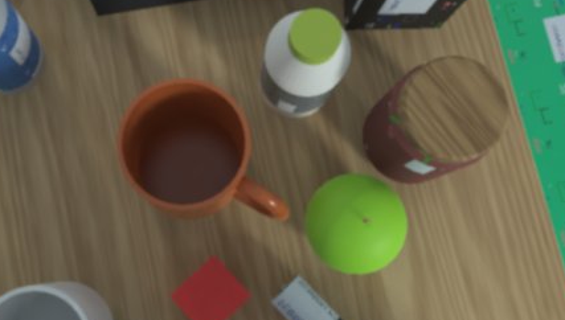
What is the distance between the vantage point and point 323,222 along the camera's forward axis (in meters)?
0.442

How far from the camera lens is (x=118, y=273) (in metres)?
0.476

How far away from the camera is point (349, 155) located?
1.651 ft

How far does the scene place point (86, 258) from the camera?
18.71 inches

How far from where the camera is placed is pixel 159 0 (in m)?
0.494

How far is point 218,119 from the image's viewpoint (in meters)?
0.480

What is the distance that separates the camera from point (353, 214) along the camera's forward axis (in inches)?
17.17

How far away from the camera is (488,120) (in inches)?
15.99

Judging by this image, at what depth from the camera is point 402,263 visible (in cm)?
49.6
